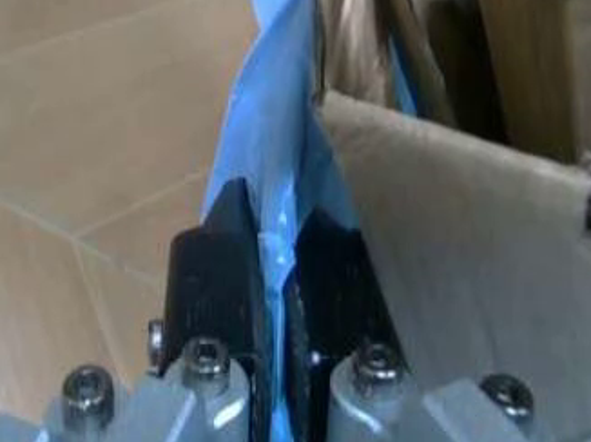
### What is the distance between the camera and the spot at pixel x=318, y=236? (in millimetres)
Depth: 116 millimetres.

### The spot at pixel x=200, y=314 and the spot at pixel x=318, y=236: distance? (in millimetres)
Around 32 millimetres, point to point.

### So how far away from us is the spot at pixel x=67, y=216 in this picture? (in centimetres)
47.4 centimetres from the camera.

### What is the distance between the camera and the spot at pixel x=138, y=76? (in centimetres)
The spot at pixel x=138, y=76 sits about 54.0 centimetres away.

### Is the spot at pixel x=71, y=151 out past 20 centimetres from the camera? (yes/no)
Yes

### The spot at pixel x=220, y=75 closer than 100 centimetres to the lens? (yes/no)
Yes

